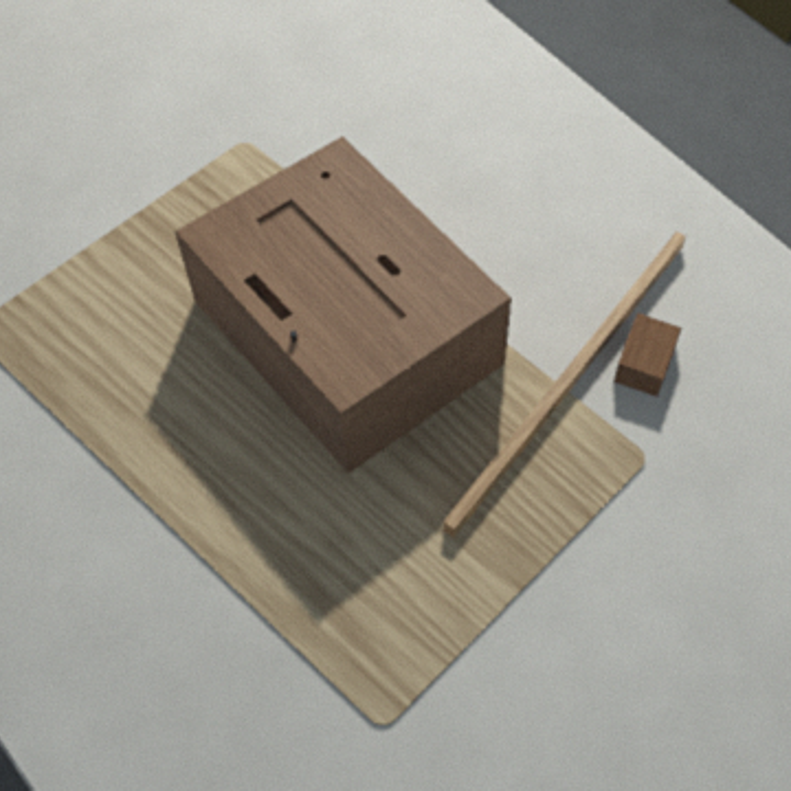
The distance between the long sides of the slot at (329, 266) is 1.2 inches.
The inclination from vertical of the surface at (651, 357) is 90 degrees.
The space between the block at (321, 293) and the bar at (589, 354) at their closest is 1.6 inches.
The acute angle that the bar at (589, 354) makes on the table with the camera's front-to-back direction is 40 degrees.
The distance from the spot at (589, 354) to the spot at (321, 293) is 7.5 inches.
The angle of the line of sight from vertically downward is 31 degrees.
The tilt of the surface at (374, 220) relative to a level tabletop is 0 degrees.
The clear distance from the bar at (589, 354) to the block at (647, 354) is 0.3 inches.
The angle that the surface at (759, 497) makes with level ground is 0 degrees.
